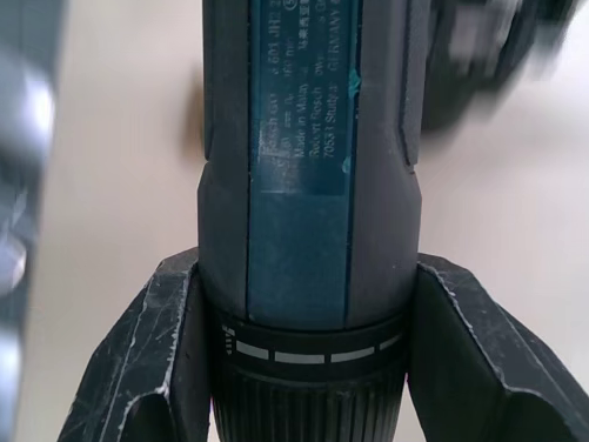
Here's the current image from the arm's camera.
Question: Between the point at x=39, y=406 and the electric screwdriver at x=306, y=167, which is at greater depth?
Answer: The point at x=39, y=406 sits farther back.

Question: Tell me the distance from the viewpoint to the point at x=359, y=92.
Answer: The camera is 0.065 m from the point at x=359, y=92.

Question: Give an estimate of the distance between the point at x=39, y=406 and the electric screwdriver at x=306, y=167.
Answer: I get 0.149 m.

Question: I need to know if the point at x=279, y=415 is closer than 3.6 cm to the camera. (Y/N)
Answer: N

